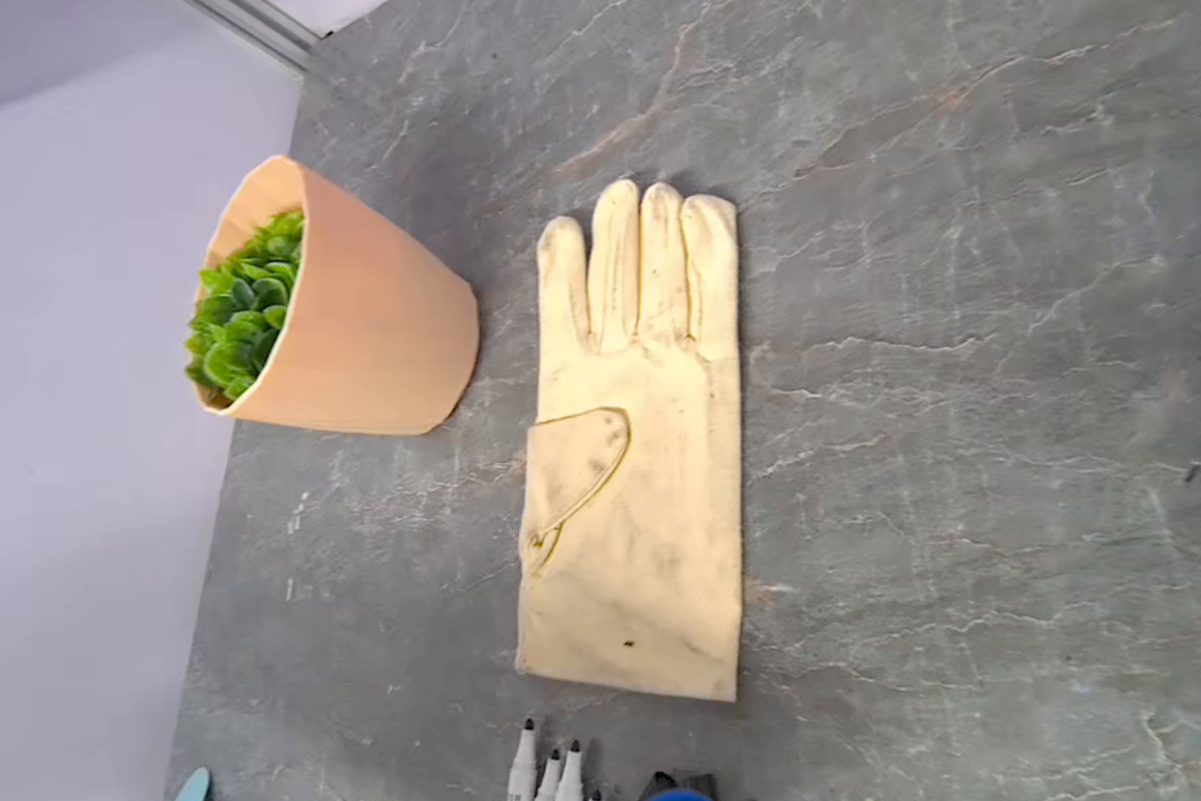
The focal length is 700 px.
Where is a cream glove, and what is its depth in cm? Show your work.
Location: (635, 436)
Opposite edges: (627, 688), (641, 198)
Span in pixels = √((641 - 627)² + (688 - 198)²) = 490 px
Physical span ≈ 23.4 cm
Depth = focal length × physical span / span in pixels = 700 × 23.4 / 490 = 33.4 cm
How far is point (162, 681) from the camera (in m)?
0.663
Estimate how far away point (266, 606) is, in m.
0.564
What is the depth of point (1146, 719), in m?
0.216
